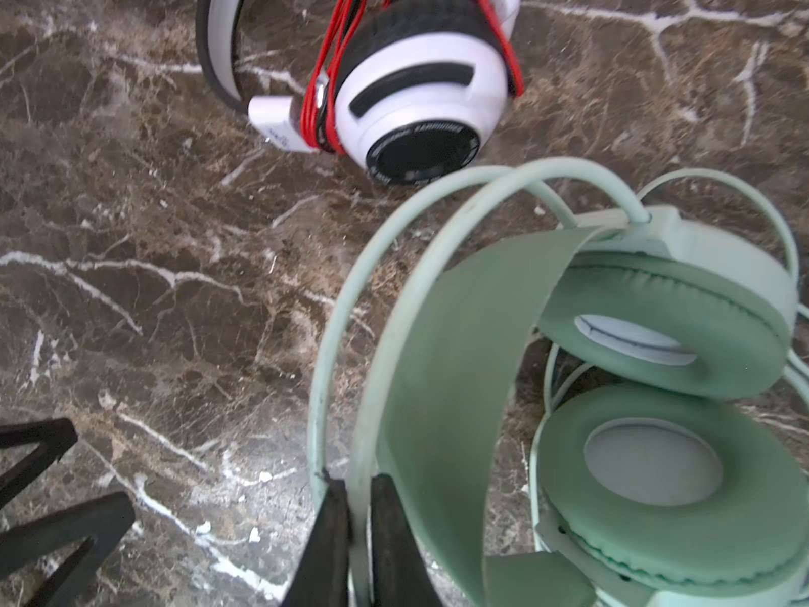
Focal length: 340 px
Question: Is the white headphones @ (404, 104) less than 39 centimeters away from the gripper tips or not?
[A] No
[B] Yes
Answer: B

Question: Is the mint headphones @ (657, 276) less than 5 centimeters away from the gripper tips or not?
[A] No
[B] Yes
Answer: A

